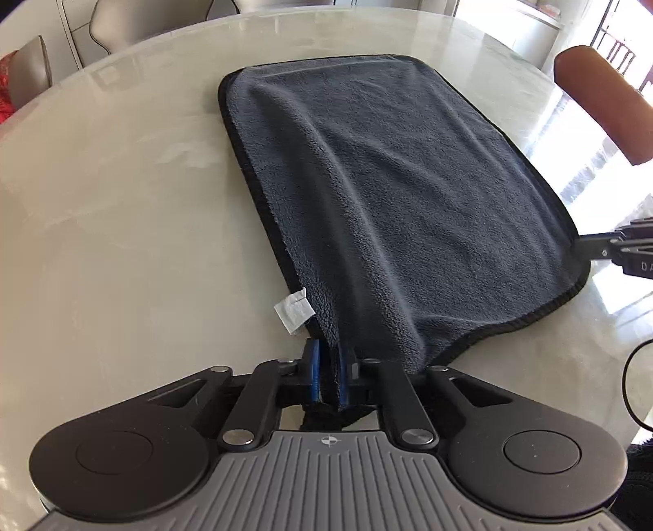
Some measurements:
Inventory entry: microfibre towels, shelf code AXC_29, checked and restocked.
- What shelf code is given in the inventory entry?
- AXC_29
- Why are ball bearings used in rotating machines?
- They reduce friction between moving parts while supporting the load.
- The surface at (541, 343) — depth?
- 16.4 cm
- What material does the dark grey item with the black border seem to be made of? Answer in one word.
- Fabric
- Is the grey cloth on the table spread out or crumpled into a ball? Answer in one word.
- Spread
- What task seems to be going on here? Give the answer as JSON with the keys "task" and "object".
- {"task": "handling or folding a cloth", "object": "grey towel"}
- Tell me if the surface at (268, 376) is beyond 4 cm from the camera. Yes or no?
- yes
